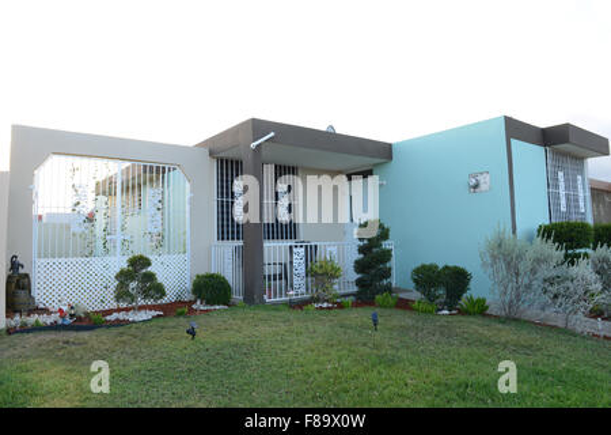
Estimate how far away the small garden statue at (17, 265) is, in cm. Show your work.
Edge pixels: (15, 254), (15, 274)
True size ≈ 36.9 cm
Size in the image = 274 − 254 = 20 px
Focal length ≈ 370 px
Depth = focal length × true size / size in the image = 370 × 36.9 / 20 = 682.6 cm
